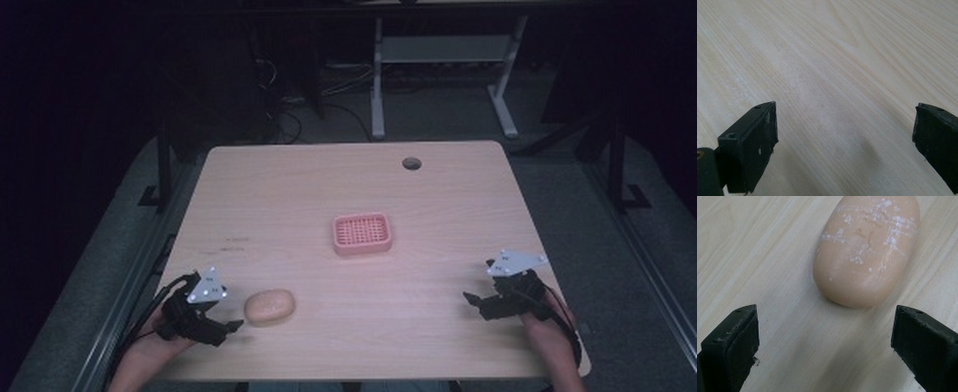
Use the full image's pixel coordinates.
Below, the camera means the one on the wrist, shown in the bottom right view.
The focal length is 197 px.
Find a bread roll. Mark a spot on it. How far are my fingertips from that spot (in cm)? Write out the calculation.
Where the fingertips would meet: pixel (825, 318), depth ≈ 11.4 cm
Bread roll: pixel (867, 247), depth ≈ 11.6 cm
Ahead = object depth − fingertip depth = 11.6 − 11.4 = 0.2 cm
Right of the fingertips ≈ 2.6 cm
Down from the fingertips ≈ -4.2 cm
Straight-line distance = √(ahead² + right² + down²) = √(0.2² + 2.6² + (-4.2)²) = 4.9 cm
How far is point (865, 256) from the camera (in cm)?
11.5
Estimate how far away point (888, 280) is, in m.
0.12
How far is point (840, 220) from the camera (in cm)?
12.6
